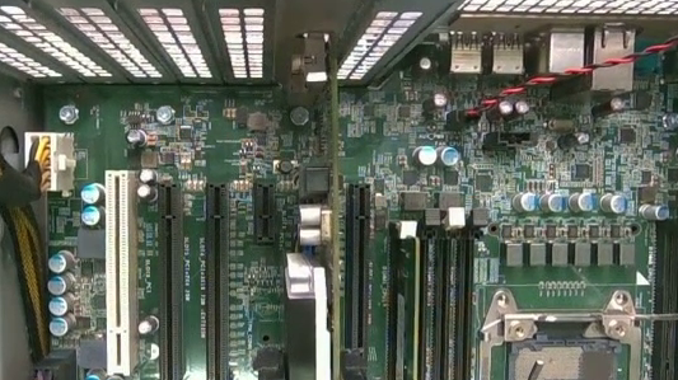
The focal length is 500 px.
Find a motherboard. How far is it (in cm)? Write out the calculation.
Location: (499, 277)
Endpoints: (49, 264), (663, 268)
Span in the image = √((663 - 49)² + (268 - 264)²) = 614 px
Real span ≈ 27.9 cm
Distance = focal length · real span / span in the image = 500 · 27.9 / 614 = 22.7 cm
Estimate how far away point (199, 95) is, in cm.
22.2
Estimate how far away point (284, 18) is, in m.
0.134
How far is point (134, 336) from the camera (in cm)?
21.7
